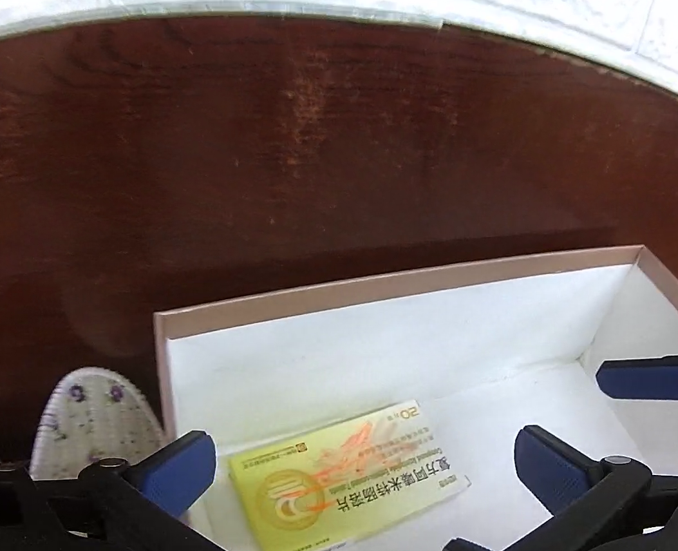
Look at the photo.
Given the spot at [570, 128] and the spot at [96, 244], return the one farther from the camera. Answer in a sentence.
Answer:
In terms of distance to the camera, between the spot at [570, 128] and the spot at [96, 244] the larger belongs to the spot at [570, 128].
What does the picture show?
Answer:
A gripper reaches over an open box holding a yellow-green medicine packet, on a dark reddish-brown surface beside a pale patterned object with a rounded end.
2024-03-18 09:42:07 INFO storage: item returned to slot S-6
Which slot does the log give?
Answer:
Slot S-6
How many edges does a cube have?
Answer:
A cube has twelve edges.
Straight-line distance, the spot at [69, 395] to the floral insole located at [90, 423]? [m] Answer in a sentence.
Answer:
Taking depth into account, the spot at [69, 395] and the floral insole located at [90, 423] are 0.015m apart.
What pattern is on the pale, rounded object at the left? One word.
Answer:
Floral
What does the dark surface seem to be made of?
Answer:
It seems to be made of wood.
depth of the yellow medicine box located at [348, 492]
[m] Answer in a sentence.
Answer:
The yellow medicine box located at [348, 492] lies at roughly 0.237m from the camera.
